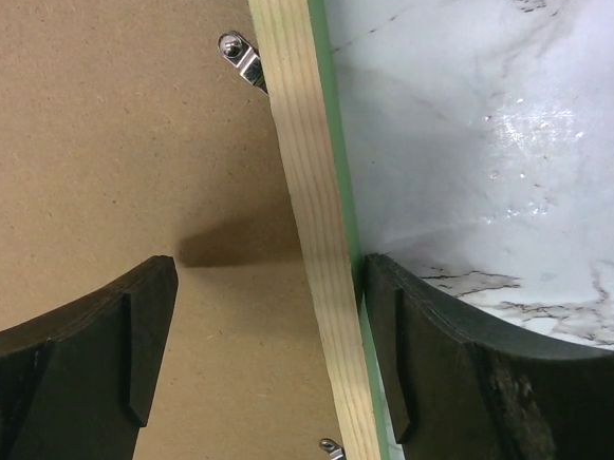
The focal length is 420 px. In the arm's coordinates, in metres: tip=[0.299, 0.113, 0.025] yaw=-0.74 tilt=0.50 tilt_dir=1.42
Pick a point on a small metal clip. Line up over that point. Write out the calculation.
Small metal clip: pixel (235, 49)
Spot straight below the gripper: (274, 255)
Gap right in the image ≈ -0.011 m
Gap up in the image ≈ 0.073 m
Image right, in the arm's axes = (cos(yaw), sin(yaw)) = (cos(-0.74), sin(-0.74)) = (0.738, -0.674)
Image up, in the arm's axes = (-sin(yaw), cos(yaw)) = (0.674, 0.738)
Move = gap right * image right + gap up * image up = -0.011 * (0.738, -0.674) + 0.073 * (0.674, 0.738) = (0.041, 0.061) m
New position = tip + move = (0.299, 0.113) + (0.041, 0.061) = (0.340, 0.174) m
Distance to move = sqrt(0.041^2 + 0.061^2) = 0.073 m
Lined up already (within 0.02 m)? 0.073 >= 0.02, so no
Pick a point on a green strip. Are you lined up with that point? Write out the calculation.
Green strip: pixel (329, 94)
Spot straight below the gripper: (274, 255)
Gap right in the image ≈ 0.019 m
Gap up in the image ≈ 0.061 m
Image right, in the arm's axes = (cos(yaw), sin(yaw)) = (cos(-0.74), sin(-0.74)) = (0.738, -0.674)
Image up, in the arm's axes = (-sin(yaw), cos(yaw)) = (0.674, 0.738)
Move = gap right * image right + gap up * image up = 0.019 * (0.738, -0.674) + 0.061 * (0.674, 0.738) = (0.055, 0.032) m
New position = tip + move = (0.299, 0.113) + (0.055, 0.032) = (0.354, 0.145) m
Distance to move = sqrt(0.055^2 + 0.032^2) = 0.064 m
Lined up (within 0.02 m)? 0.064 >= 0.02, so no
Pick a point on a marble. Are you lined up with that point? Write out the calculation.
Marble: pixel (479, 62)
Spot straight below the gripper: (274, 255)
Gap right in the image ≈ 0.059 m
Gap up in the image ≈ 0.070 m
Image right, in the arm's axes = (cos(yaw), sin(yaw)) = (cos(-0.74), sin(-0.74)) = (0.738, -0.674)
Image up, in the arm's axes = (-sin(yaw), cos(yaw)) = (0.674, 0.738)
Move = gap right * image right + gap up * image up = 0.059 * (0.738, -0.674) + 0.070 * (0.674, 0.738) = (0.091, 0.012) m
New position = tip + move = (0.299, 0.113) + (0.091, 0.012) = (0.390, 0.125) m
Distance to move = sqrt(0.091^2 + 0.012^2) = 0.092 m
Lined up (within 0.02 m)? 0.092 >= 0.02, so no
